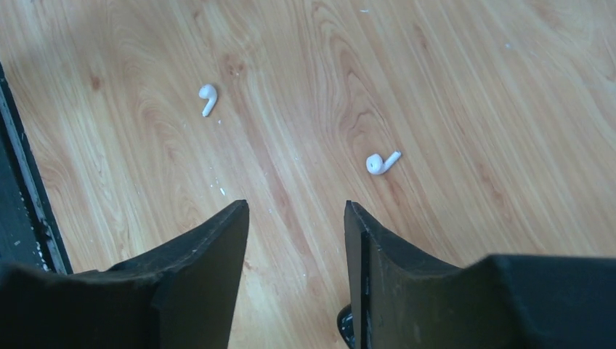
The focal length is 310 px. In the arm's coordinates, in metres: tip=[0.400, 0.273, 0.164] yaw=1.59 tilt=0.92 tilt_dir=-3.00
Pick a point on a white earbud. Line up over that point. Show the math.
White earbud: pixel (377, 167)
Going straight down, the gripper lands at: (326, 197)
Offset right in the picture ~ 0.047 m
Offset up in the picture ~ 0.027 m
Picture right, in the arm's axes = (cos(yaw), sin(yaw)) = (cos(1.59), sin(1.59)) = (-0.019, 1.000)
Picture up, in the arm's axes = (-sin(yaw), cos(yaw)) = (-1.000, -0.019)
Move = offset right * picture right + offset up * picture up = 0.047 * (-0.019, 1.000) + 0.027 * (-1.000, -0.019) = (-0.028, 0.046) m
New position = tip + move = (0.400, 0.273) + (-0.028, 0.046) = (0.372, 0.319) m
Distance to move = sqrt((-0.028)**2 + 0.046**2) = 0.054 m
Lined up before the move (within 0.02 m)? 0.054 >= 0.02, so no
